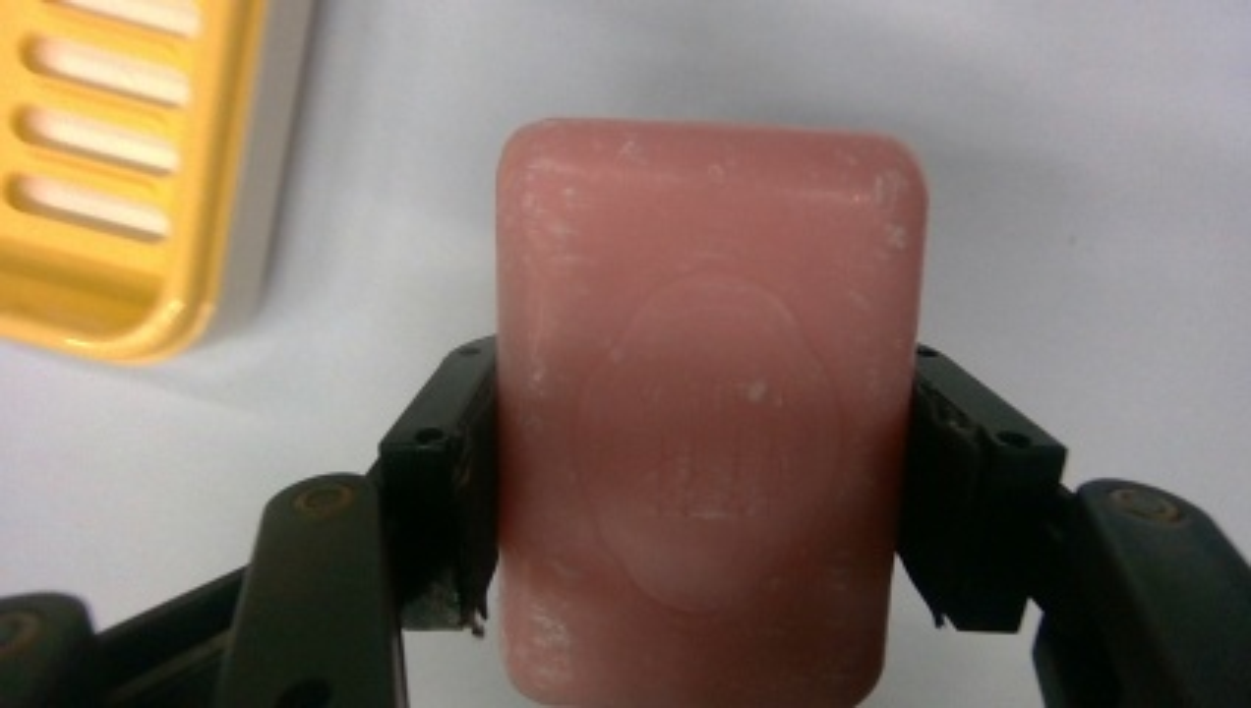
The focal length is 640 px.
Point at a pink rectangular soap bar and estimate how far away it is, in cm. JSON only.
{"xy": [709, 243], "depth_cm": 6.5}
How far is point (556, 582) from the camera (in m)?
0.073
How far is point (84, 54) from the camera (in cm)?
16.1
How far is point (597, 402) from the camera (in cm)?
6.8
